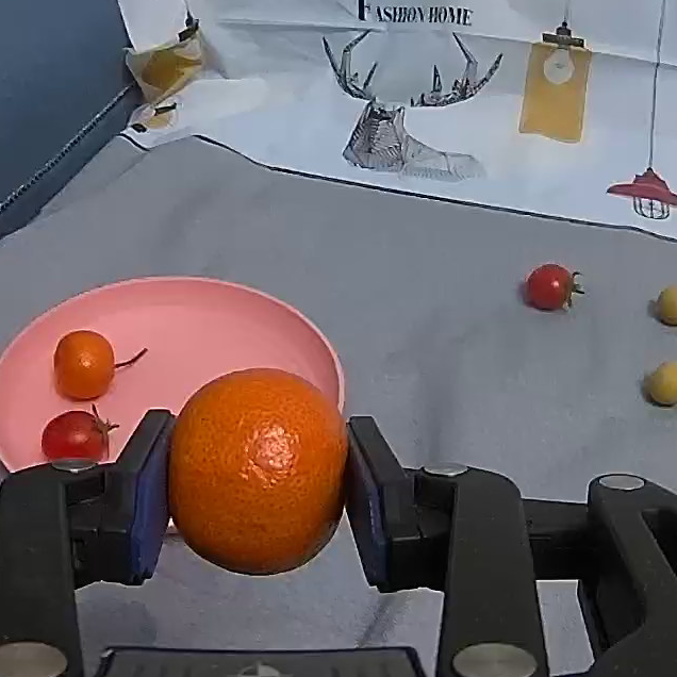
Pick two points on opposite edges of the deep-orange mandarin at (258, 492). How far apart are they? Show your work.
Real size ≈ 3.4 cm
Edges: (258, 368), (258, 575)
Size in pixels = 575 − 368 = 207 px
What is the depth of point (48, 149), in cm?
64.3
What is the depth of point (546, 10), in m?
0.704
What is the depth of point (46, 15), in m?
0.653
